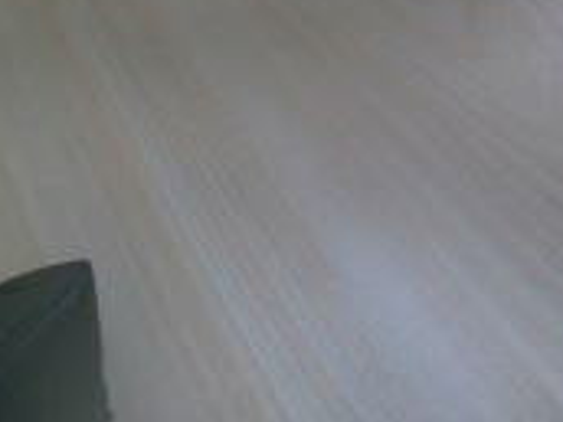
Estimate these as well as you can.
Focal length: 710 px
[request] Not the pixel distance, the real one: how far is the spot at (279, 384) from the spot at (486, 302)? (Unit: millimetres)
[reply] 48 millimetres
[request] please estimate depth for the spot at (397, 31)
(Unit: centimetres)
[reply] 20.4 centimetres
